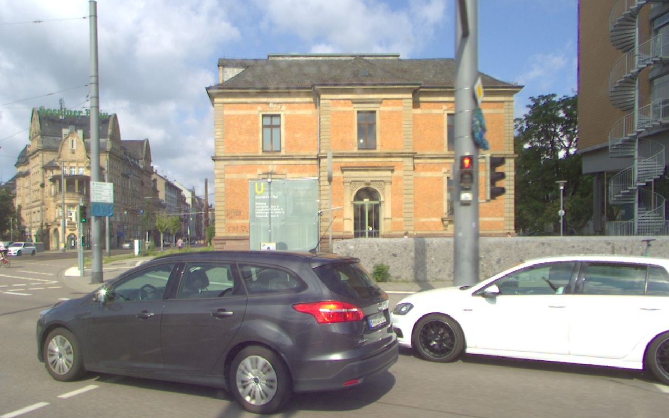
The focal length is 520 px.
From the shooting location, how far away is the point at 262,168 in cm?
3437

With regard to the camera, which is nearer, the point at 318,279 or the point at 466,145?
the point at 318,279

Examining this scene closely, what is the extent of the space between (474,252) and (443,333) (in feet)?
36.6

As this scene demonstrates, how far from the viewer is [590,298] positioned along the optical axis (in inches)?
254

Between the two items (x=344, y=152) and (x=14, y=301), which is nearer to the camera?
(x=14, y=301)

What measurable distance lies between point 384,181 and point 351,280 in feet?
95.0

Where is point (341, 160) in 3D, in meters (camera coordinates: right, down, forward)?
(0.38, -3.00, 34.27)

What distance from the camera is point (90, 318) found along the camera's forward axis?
5.40m

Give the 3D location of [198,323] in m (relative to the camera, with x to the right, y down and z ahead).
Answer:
(-1.35, 1.09, 4.94)

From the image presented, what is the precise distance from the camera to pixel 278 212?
83.4 feet

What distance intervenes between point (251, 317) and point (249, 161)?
30234 mm

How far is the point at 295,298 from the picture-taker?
469 centimetres

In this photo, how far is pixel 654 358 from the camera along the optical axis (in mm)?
6168

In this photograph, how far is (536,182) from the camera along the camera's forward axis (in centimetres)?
6766

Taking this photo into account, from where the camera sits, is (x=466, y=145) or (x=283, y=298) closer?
(x=283, y=298)

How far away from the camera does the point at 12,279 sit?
20864 mm

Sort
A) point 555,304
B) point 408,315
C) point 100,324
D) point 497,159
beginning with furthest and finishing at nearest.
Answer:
point 497,159, point 408,315, point 555,304, point 100,324

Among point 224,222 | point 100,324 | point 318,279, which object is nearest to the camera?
point 318,279

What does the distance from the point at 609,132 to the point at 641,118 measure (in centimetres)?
319

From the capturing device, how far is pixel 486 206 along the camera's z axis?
36138mm

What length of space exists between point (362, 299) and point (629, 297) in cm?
337

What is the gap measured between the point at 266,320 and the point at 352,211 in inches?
1409

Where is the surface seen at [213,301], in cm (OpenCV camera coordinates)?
(-119, 87, 492)
